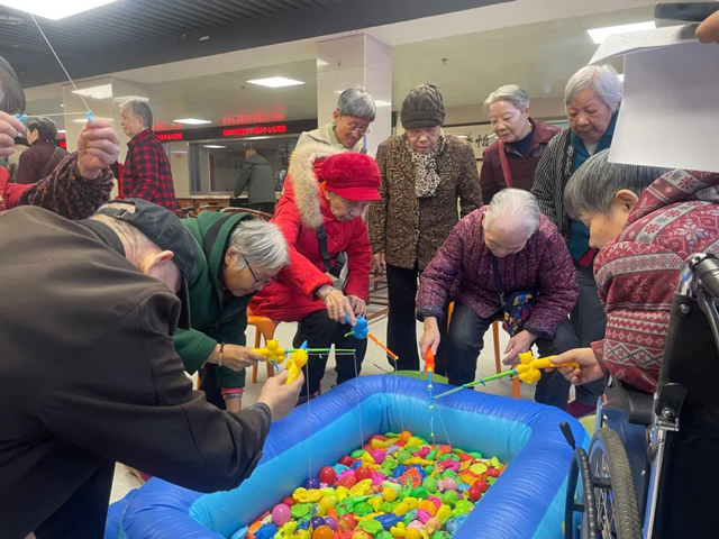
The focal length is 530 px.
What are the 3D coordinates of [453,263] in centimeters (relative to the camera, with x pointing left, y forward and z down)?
(-39, 219, -3)

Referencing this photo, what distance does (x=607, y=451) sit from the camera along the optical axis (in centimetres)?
96

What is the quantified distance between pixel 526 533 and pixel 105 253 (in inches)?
44.9

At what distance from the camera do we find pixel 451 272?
2203 mm

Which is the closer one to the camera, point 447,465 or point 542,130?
point 447,465

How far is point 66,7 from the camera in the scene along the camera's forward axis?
3965 millimetres

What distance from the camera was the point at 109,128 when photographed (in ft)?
4.73

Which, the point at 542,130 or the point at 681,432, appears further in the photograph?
the point at 542,130

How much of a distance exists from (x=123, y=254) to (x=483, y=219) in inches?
59.6

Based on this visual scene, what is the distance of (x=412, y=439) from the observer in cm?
212

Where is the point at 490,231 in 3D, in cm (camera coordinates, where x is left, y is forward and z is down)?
(-49, 197, -14)

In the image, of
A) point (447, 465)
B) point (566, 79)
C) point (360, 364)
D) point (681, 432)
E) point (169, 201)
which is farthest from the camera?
point (566, 79)

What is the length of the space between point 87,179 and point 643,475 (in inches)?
62.1

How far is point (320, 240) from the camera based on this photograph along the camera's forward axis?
233 centimetres

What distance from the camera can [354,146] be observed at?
2.66 m

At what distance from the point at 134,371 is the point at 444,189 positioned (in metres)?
2.12

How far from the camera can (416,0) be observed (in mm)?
4219

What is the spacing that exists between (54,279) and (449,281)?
1.73 metres

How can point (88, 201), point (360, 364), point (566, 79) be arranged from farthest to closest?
1. point (566, 79)
2. point (360, 364)
3. point (88, 201)

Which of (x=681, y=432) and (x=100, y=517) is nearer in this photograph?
(x=681, y=432)

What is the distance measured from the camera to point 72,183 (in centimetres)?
156

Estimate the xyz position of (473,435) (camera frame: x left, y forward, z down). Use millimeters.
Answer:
(-439, 2031, 638)

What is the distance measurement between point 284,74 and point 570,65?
3.86 m
